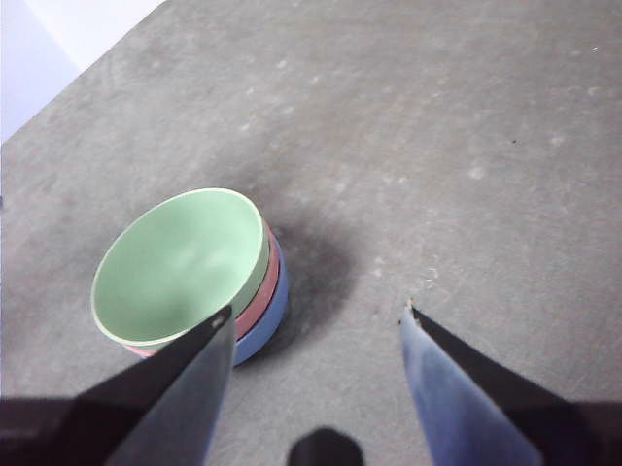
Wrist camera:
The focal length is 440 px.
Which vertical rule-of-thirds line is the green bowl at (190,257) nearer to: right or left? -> left
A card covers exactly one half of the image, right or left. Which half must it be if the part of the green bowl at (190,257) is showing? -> right
